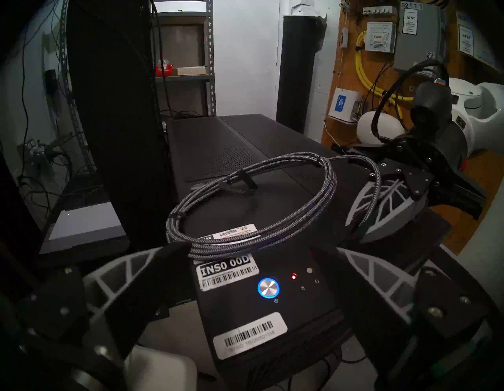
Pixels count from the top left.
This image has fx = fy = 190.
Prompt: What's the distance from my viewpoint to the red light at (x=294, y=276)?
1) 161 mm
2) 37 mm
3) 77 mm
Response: 1

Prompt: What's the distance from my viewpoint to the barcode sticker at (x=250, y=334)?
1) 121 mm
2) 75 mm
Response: 1

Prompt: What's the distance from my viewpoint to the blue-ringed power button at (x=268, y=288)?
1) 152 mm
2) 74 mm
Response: 1

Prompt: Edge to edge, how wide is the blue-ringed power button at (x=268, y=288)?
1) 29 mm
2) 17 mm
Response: 2

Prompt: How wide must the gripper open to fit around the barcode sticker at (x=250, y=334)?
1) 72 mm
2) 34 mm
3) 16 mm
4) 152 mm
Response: 3

